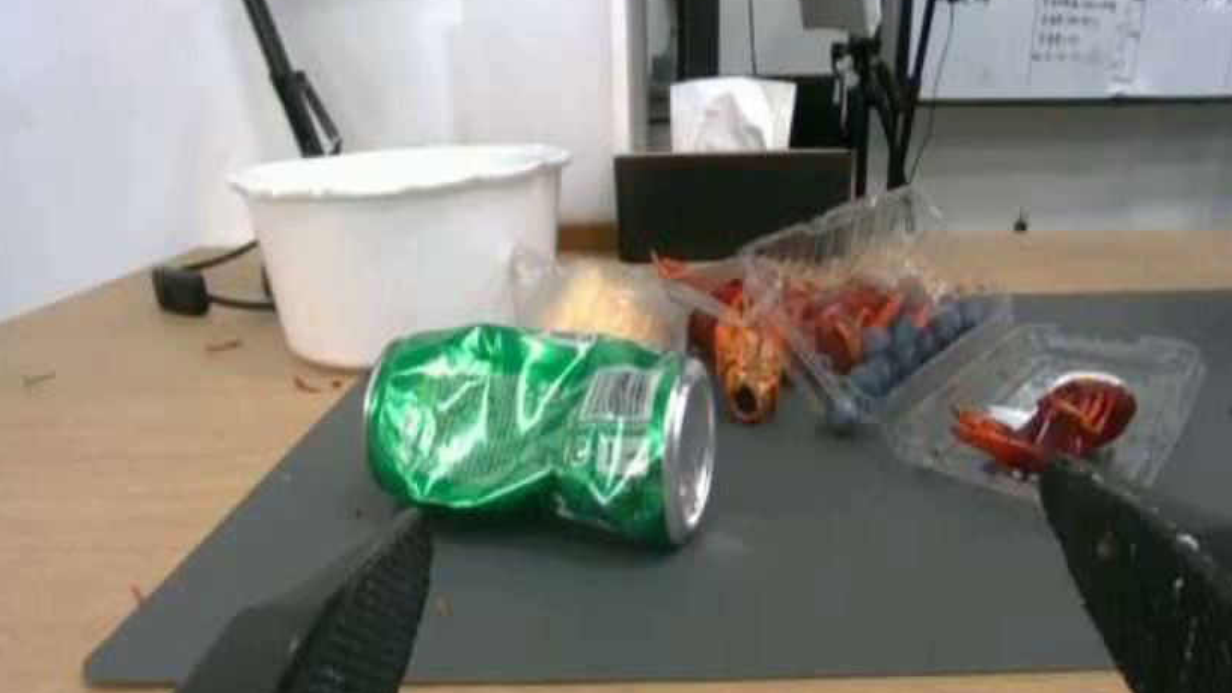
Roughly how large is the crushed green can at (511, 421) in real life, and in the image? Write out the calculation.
Real size ~ 14.6 cm
Edges: (365, 396), (714, 456)
Apparent size = sqrt((714 - 365)**2 + (456 - 396)**2) = 354 px
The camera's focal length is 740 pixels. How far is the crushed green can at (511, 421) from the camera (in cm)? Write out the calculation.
Distance = focal length * real size / apparent size = 740 * 14.6 / 354 = 30.5 cm
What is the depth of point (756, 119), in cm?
73.0
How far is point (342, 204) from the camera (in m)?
0.421
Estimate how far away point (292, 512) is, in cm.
32.7
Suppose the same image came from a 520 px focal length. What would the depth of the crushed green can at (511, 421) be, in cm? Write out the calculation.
Distance = focal length * real size / apparent size = 520 * 14.6 / 354 = 21.4 cm
